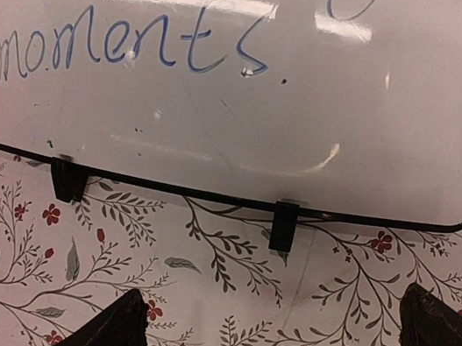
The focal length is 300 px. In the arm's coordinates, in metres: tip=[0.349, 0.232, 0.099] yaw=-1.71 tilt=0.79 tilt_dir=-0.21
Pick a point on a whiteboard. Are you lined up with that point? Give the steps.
Whiteboard: at (341, 79)
Spot straight below the gripper: (263, 285)
Error right in the image ≈ 0.036 m
Error up in the image ≈ 0.096 m
Image right, in the arm's axes = (cos(yaw), sin(yaw)) = (cos(-1.71), sin(-1.71)) = (-0.139, -0.990)
Image up, in the arm's axes = (-sin(yaw), cos(yaw)) = (0.990, -0.139)
Move = error right × image right + error up × image up = 0.036 × (-0.139, -0.990) + 0.096 × (0.990, -0.139) = (0.090, -0.049) m
Goal = tip + move = (0.349, 0.232) + (0.090, -0.049) = (0.439, 0.183) m
Distance to move = √(0.090² + (-0.049)²) = 0.102 m
Lined up (within 0.02 m)? 0.102 ≥ 0.02, so no
